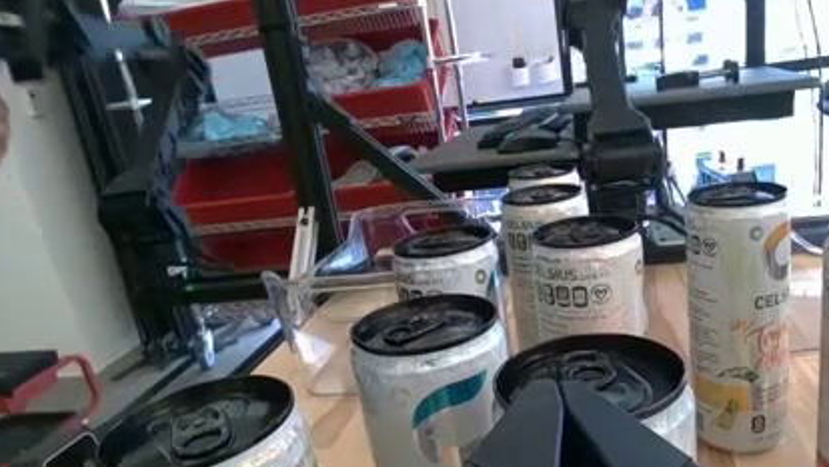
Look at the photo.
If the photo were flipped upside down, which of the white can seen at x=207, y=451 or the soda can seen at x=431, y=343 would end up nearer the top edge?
the white can
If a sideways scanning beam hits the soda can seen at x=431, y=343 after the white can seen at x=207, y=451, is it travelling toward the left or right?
right
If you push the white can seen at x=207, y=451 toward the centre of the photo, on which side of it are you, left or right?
left
